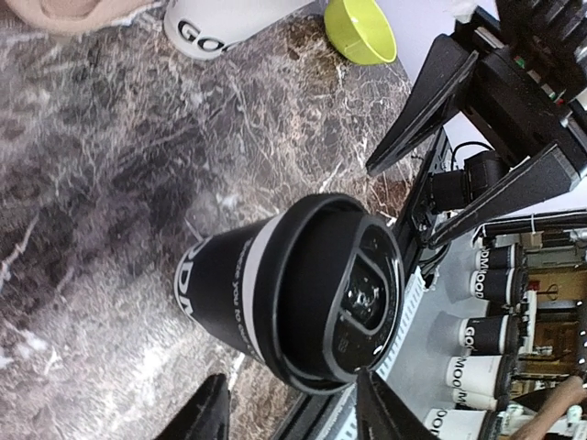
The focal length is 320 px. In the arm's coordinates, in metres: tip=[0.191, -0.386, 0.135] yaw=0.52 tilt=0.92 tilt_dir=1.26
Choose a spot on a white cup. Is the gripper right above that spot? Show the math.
White cup: at (203, 27)
Going straight down, the gripper lands at: (268, 379)
Offset right in the picture ≈ 0.000 m
Offset up in the picture ≈ 0.195 m
Picture right, in the arm's axes = (cos(yaw), sin(yaw)) = (cos(0.52), sin(0.52)) = (0.868, 0.497)
Picture up, in the arm's axes = (-sin(yaw), cos(yaw)) = (-0.497, 0.868)
Move = offset right × picture right + offset up × picture up = 0.000 × (0.868, 0.497) + 0.195 × (-0.497, 0.868) = (-0.097, 0.169) m
Target = tip + move = (0.191, -0.386) + (-0.097, 0.169) = (0.094, -0.217) m
Distance to move = √((-0.097)² + 0.169²) = 0.195 m
Lined up (within 0.02 m)? 0.195 ≥ 0.02, so no
